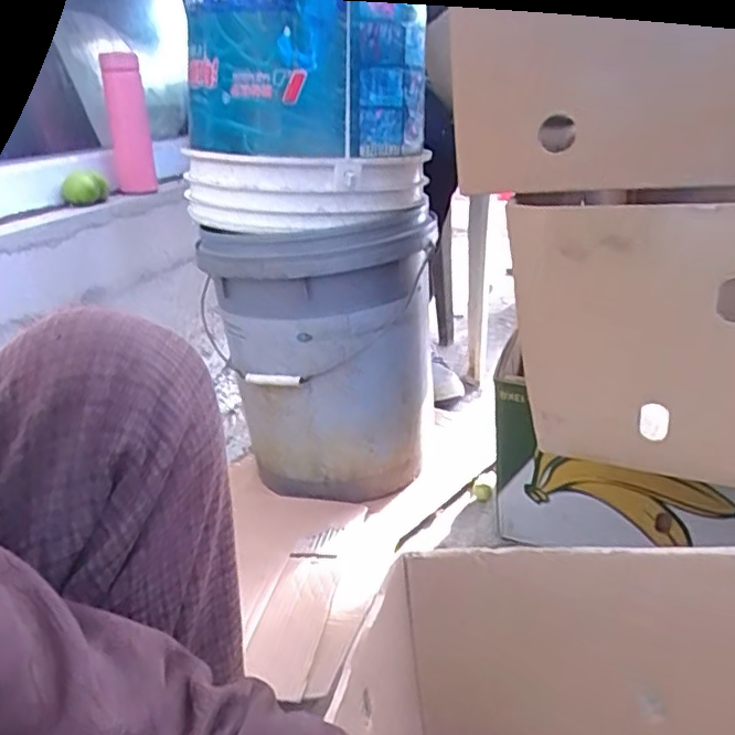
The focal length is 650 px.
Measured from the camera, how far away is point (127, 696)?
267 millimetres

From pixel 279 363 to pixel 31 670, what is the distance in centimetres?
59.4

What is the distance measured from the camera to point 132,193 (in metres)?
1.213

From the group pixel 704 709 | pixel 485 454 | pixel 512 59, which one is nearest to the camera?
pixel 512 59

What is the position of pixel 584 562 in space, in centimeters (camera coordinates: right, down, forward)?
(15.3, 13.7, 45.7)

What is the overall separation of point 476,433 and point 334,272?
19.90 inches

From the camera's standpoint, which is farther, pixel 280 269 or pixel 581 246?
pixel 280 269

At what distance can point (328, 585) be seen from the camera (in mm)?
716

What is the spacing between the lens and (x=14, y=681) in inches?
8.89

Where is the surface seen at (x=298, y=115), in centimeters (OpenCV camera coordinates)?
(-7.6, -27.7, 71.3)

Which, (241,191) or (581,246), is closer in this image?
(581,246)

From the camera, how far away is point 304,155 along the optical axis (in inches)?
28.61

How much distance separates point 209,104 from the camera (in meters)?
0.747

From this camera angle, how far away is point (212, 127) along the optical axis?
0.759 metres

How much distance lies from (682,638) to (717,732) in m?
0.097

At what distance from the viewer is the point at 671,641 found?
0.460 meters

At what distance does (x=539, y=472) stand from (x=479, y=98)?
415mm

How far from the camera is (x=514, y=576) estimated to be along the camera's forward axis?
0.476 m

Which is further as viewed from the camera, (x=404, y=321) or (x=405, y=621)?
(x=404, y=321)

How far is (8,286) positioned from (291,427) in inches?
17.91

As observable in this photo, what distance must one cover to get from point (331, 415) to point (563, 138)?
0.431 m

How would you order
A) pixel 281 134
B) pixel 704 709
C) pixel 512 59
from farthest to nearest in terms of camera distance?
pixel 281 134
pixel 704 709
pixel 512 59

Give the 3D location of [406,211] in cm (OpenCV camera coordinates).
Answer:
(4.7, -18.9, 78.7)
